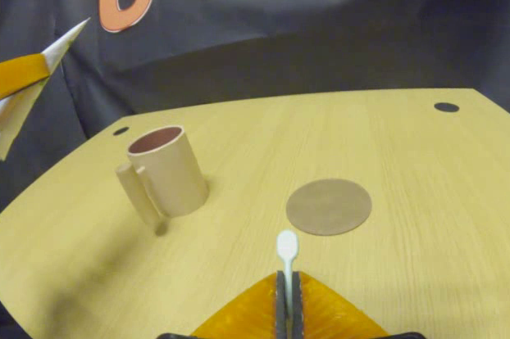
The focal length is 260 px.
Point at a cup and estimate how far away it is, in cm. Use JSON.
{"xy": [168, 172], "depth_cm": 27.0}
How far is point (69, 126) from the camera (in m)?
0.806
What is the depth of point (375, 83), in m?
0.600
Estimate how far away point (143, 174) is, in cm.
25.9
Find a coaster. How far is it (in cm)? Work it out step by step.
Location: (329, 206)
Endpoints: (285, 207), (371, 207)
Size in pixels = 371 - 285 = 86 px
Actual size ≈ 9.5 cm
Distance from the camera = focal length × actual size / size in pixels = 260 × 9.5 / 86 = 28.7 cm
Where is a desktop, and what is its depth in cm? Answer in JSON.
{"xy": [462, 224], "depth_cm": 21.5}
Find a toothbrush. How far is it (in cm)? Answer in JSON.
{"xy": [287, 257], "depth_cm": 14.2}
